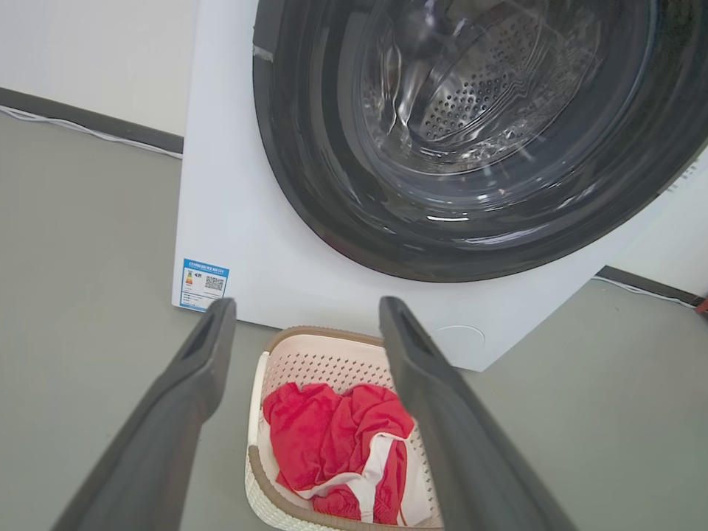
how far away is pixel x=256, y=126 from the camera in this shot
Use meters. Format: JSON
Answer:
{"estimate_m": 0.446}
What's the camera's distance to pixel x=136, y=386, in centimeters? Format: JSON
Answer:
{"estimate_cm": 47.6}
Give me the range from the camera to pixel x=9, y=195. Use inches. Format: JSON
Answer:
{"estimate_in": 23.9}
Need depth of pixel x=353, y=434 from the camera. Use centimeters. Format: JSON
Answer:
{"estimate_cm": 51.3}
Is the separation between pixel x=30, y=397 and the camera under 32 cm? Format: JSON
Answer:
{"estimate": false}
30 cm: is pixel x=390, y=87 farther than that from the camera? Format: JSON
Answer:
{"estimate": true}
